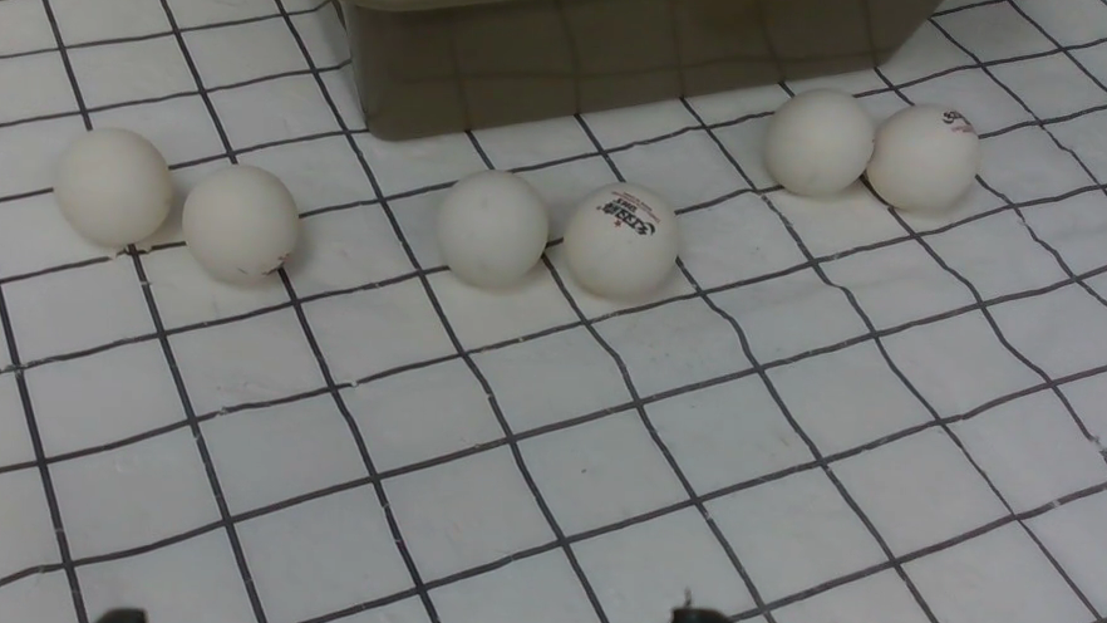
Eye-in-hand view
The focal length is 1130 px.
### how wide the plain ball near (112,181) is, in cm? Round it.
4cm.

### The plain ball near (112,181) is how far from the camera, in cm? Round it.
39cm.

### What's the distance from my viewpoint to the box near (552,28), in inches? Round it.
16in.

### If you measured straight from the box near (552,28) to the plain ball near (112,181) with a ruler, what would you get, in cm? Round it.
17cm.

